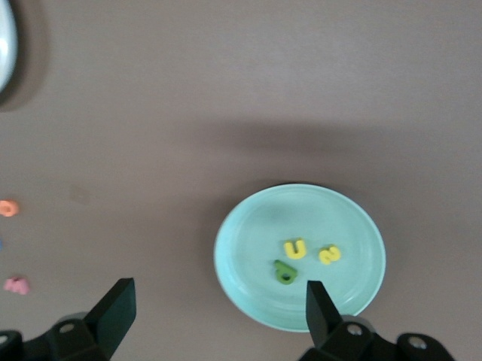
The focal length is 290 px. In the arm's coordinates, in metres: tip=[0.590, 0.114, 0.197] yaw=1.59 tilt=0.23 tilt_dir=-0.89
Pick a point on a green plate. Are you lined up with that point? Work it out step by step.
Green plate: at (263, 226)
Spot straight below the gripper: (259, 195)
Gap right in the image ≈ 0.003 m
Gap up in the image ≈ -0.045 m
Image right, in the arm's axes = (cos(yaw), sin(yaw)) = (cos(1.59), sin(1.59)) = (-0.019, 1.000)
Image up, in the arm's axes = (-sin(yaw), cos(yaw)) = (-1.000, -0.019)
Move = gap right · image right + gap up · image up = 0.003 · (-0.019, 1.000) + (-0.045) · (-1.000, -0.019) = (0.045, 0.004) m
New position = tip + move = (0.590, 0.114) + (0.045, 0.004) = (0.635, 0.118) m
Length of the move = √(0.045² + 0.004²) = 0.045 m
Lined up (within 0.02 m)? 0.045 ≥ 0.02, so no
